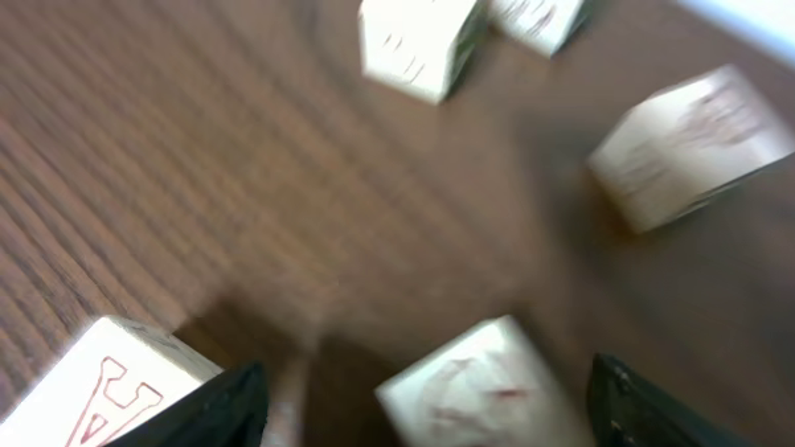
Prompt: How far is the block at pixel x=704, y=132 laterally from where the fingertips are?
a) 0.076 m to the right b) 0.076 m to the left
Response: a

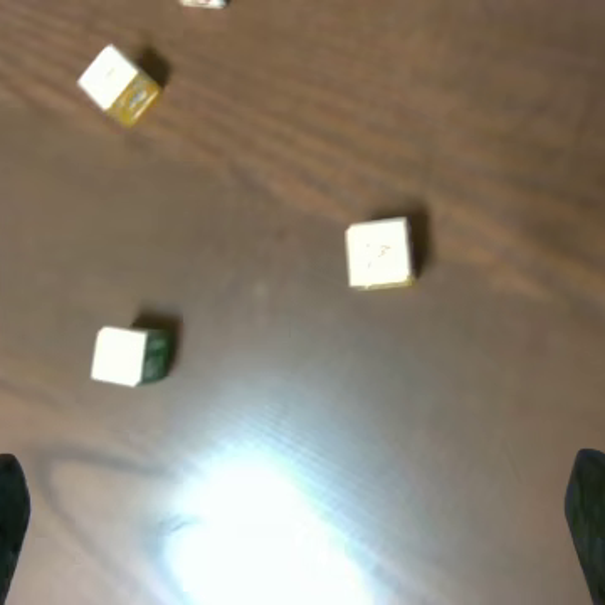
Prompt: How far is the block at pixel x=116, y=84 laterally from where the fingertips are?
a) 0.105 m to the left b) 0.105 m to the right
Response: a

